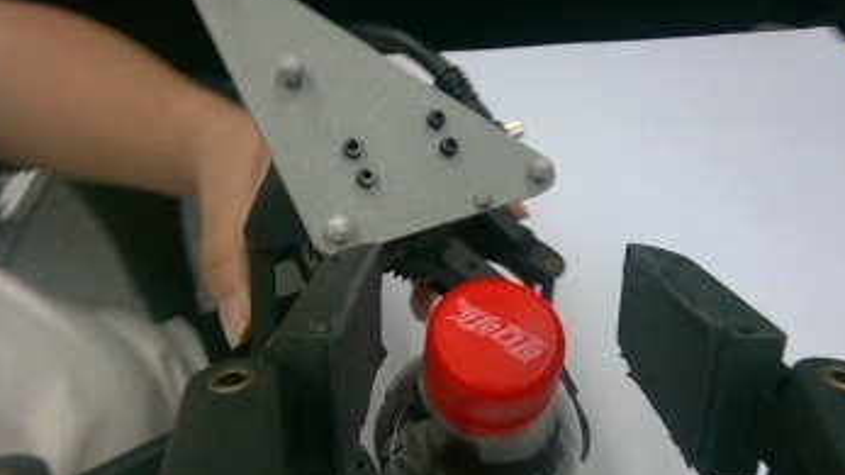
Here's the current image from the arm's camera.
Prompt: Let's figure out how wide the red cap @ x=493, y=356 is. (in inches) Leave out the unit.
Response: 1.1

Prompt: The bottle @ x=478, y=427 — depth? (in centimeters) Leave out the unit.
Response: 11.8

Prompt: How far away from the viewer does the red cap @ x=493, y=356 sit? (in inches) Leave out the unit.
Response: 4.5

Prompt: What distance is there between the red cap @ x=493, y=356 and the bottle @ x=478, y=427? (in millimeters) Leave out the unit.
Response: 18

